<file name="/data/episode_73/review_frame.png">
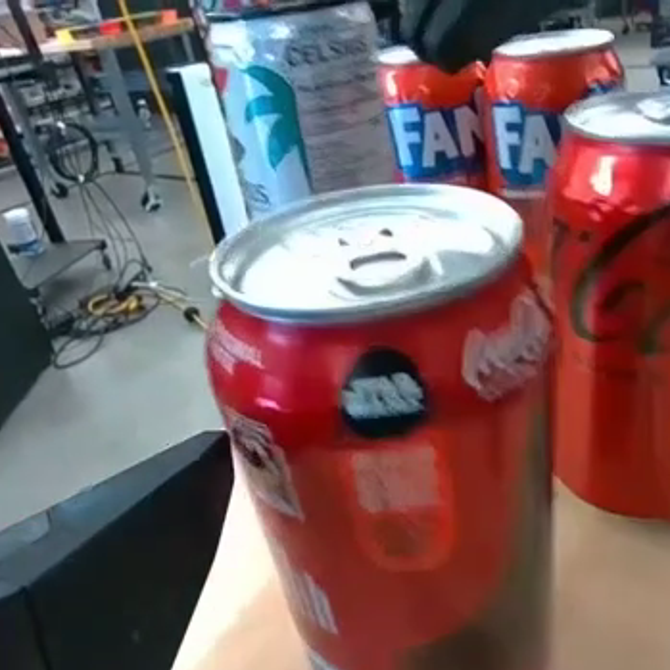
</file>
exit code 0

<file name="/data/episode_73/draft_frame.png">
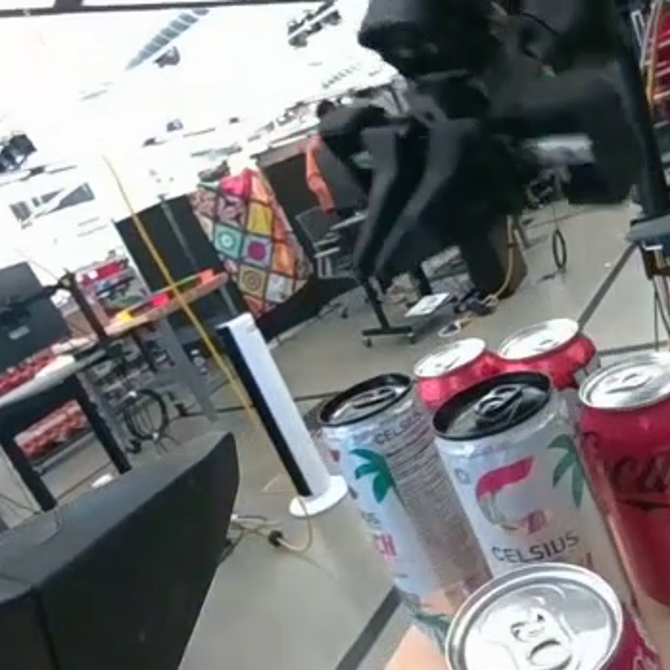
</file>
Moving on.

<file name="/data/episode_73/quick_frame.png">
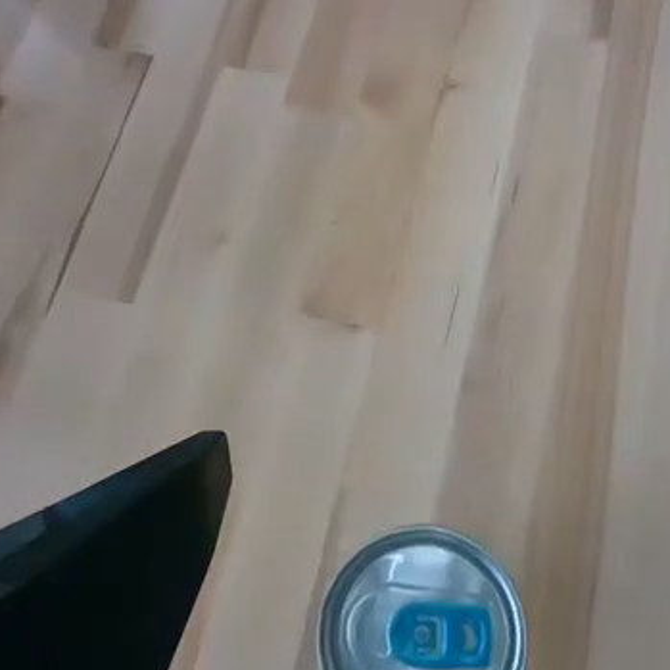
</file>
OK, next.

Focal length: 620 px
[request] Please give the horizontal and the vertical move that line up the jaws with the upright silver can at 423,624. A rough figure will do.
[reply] 6 millimeters left and 60 millimeters down, then it's aligned.
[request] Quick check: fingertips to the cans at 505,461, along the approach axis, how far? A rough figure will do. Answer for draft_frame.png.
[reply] About 114 millimeters.
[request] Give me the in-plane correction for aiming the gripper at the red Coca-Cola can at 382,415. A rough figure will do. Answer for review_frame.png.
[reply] Shift it 13 millimeters left and 13 millimeters up.
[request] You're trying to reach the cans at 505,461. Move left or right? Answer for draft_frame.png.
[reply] Right, no doubt.
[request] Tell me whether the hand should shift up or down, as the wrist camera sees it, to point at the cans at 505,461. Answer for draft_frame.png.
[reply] I'd say down.
